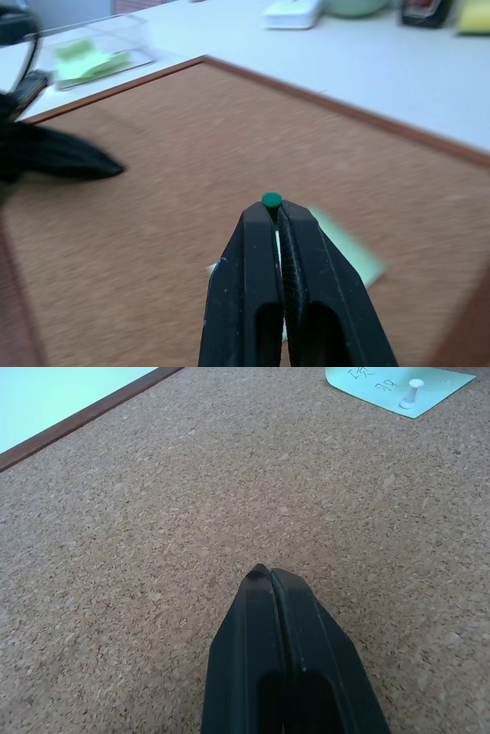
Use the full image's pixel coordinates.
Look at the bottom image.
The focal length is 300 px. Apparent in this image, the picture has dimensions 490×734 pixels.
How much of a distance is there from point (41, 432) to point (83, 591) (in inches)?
5.82

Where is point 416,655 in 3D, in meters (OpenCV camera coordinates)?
(0.050, 0.030, 0.087)

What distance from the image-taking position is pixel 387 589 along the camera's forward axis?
100 mm

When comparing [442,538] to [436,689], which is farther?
[442,538]

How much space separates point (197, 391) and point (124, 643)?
0.585 feet

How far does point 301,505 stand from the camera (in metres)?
0.128

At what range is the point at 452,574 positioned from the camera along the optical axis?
3.92 inches

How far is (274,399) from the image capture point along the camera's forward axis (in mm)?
185

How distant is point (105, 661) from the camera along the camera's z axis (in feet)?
0.327

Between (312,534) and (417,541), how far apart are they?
38 mm

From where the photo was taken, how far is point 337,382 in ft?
0.606

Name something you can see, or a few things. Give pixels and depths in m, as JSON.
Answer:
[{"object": "white pushpin", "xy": [412, 394], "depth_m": 0.155}]

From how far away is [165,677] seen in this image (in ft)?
0.308

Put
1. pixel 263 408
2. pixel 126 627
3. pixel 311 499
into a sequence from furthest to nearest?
1. pixel 263 408
2. pixel 311 499
3. pixel 126 627

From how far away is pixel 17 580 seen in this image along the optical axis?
5.00 inches

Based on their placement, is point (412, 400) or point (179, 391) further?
point (179, 391)

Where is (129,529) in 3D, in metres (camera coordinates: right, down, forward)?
(-0.052, -0.010, 0.135)

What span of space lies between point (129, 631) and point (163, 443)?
115mm
